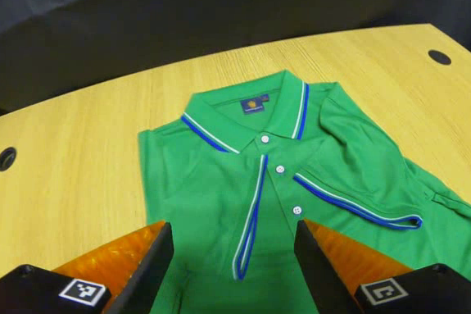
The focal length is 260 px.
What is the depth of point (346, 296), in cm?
7.0
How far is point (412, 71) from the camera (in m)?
0.378
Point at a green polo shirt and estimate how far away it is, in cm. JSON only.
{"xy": [272, 157], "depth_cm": 29.0}
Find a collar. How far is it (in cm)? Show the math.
Position in the image: (228, 136)
Endpoints: (193, 130), (307, 100)
Size in pixels = sqrt((307 - 193)^2 + (130 - 100)^2) = 118 px
Real size ≈ 15.7 cm
Depth = focal length * real size / size in pixels = 260 * 15.7 / 118 = 34.6 cm
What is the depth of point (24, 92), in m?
0.391
